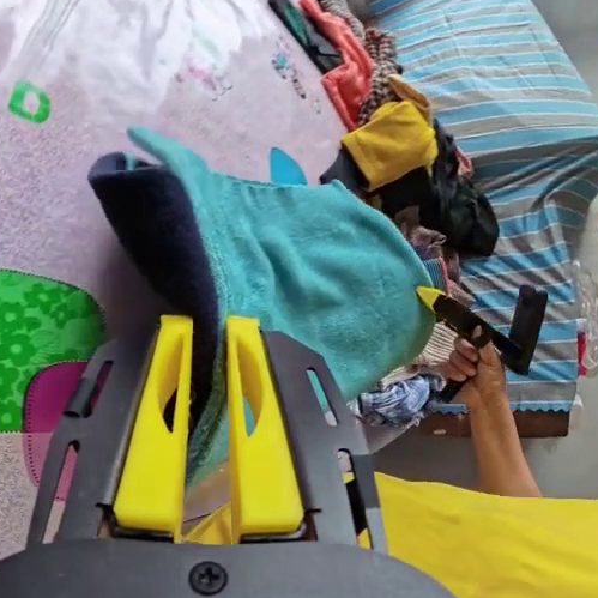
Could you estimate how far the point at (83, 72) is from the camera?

24 centimetres

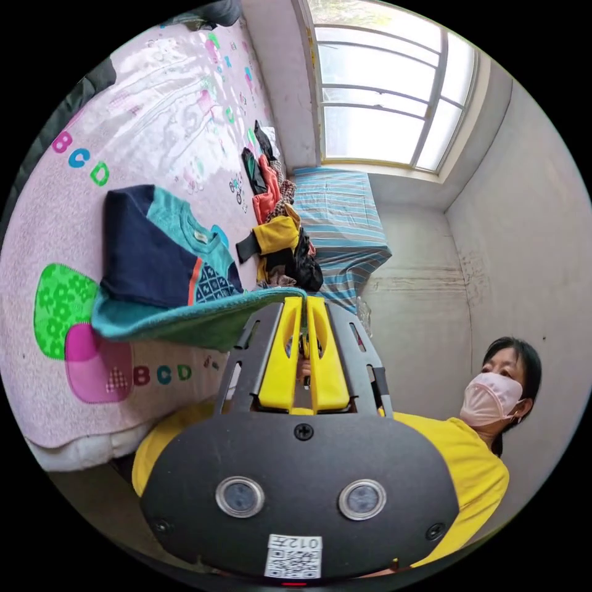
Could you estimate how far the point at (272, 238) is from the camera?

85 centimetres

